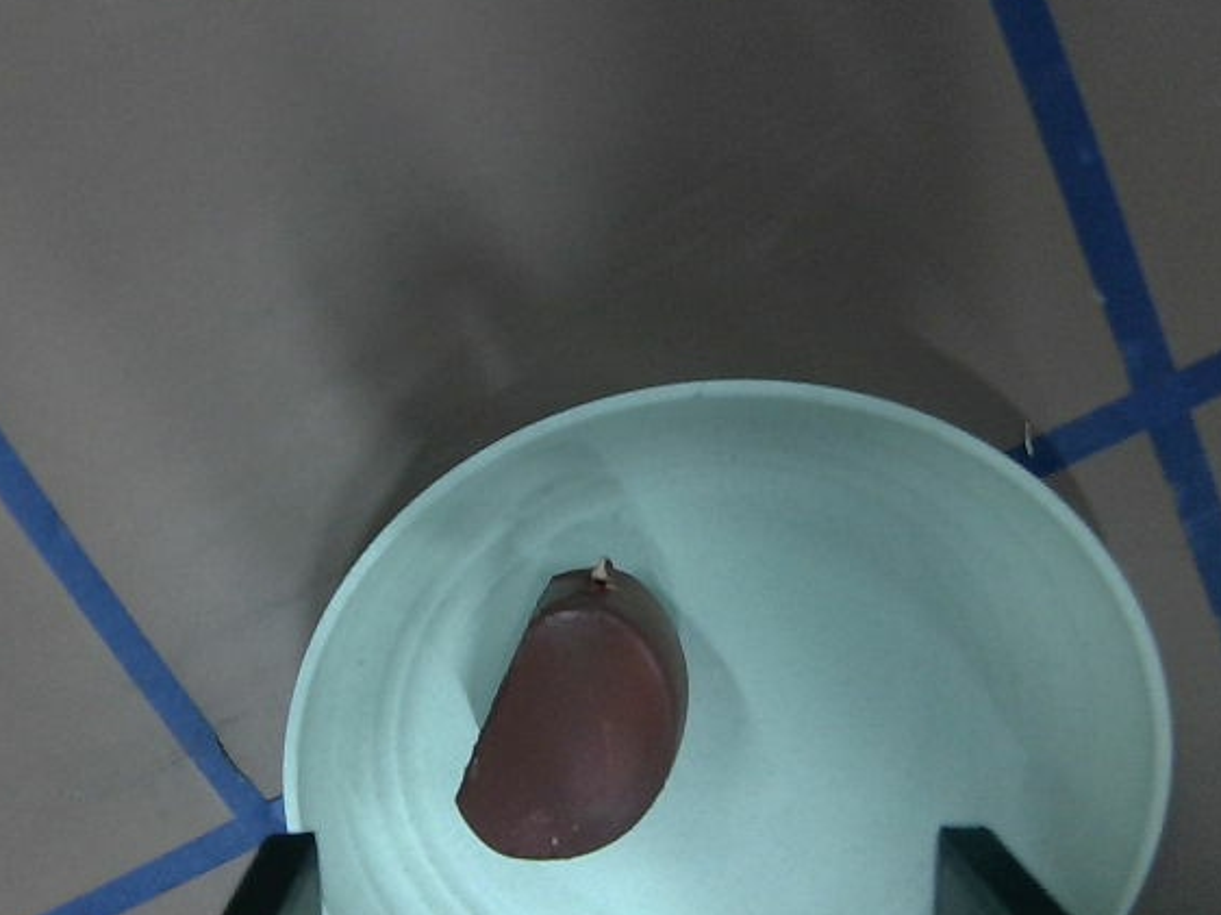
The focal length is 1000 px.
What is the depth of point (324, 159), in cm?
21.2
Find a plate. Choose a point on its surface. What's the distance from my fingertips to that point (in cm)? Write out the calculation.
Where the fingertips would meet: at (620, 853), depth ≈ 16.0 cm
Plate: at (920, 650), depth ≈ 23.9 cm
Forward = object depth - fingertip depth = 23.9 - 16.0 = 7.9 cm
Right of the fingertips ≈ 7.7 cm
Down from the fingertips ≈ -2.0 cm
Distance = sqrt(forward^2 + right^2 + down^2) = sqrt(7.9^2 + 7.7^2 + (-2.0)^2) = 11.2 cm
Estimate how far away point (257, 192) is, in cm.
21.5
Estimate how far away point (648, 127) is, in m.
0.21
